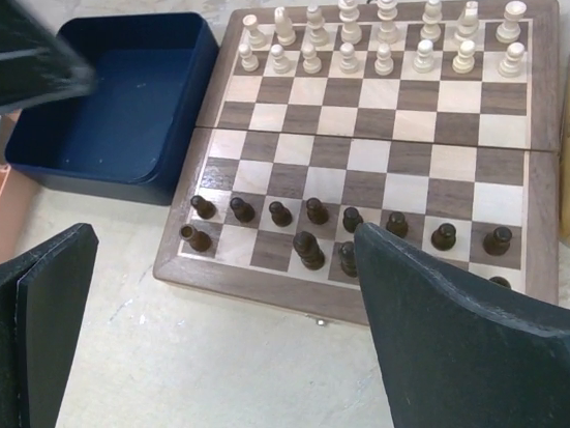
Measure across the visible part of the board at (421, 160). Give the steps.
Real span ~ 28.7 cm
Edge pixels: (185, 164), (557, 159)
Span in the image = sqrt((557 - 185)**2 + (164 - 159)**2) = 372 px
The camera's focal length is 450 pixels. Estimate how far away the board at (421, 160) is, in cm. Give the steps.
Depth = focal length * real span / span in the image = 450 * 28.7 / 372 = 34.7 cm
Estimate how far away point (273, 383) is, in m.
0.34
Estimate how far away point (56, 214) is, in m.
0.47
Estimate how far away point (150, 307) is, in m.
0.39
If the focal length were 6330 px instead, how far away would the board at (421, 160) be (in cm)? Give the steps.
Depth = focal length * real span / span in the image = 6330 * 28.7 / 372 = 488.4 cm
